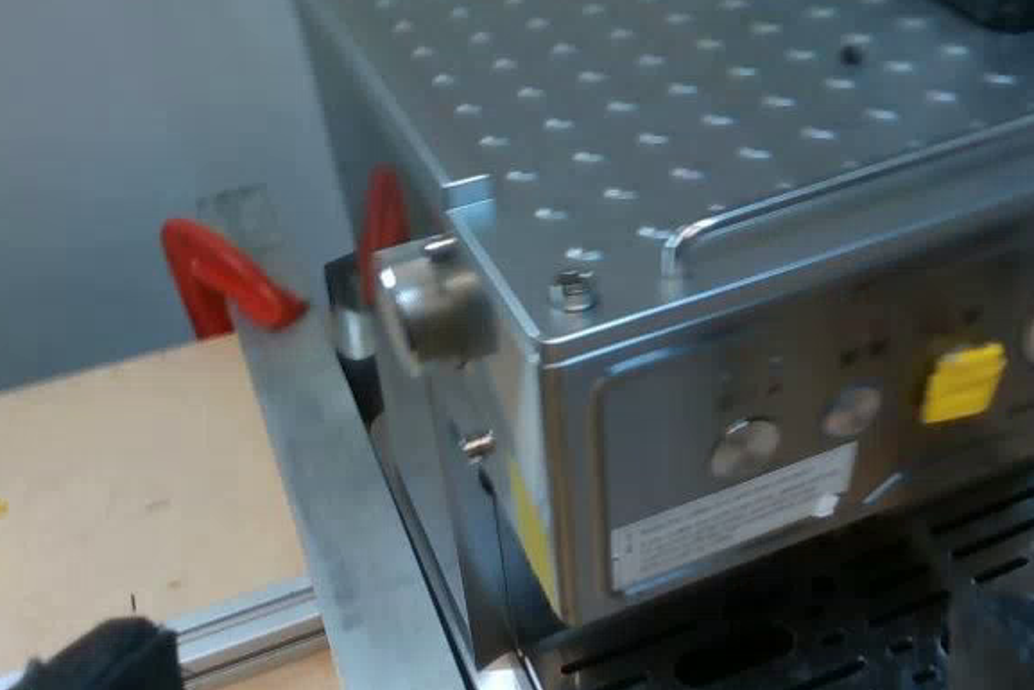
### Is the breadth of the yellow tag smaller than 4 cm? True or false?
True

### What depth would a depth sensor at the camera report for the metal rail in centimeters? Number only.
53.4

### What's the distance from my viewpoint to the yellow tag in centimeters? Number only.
26.7

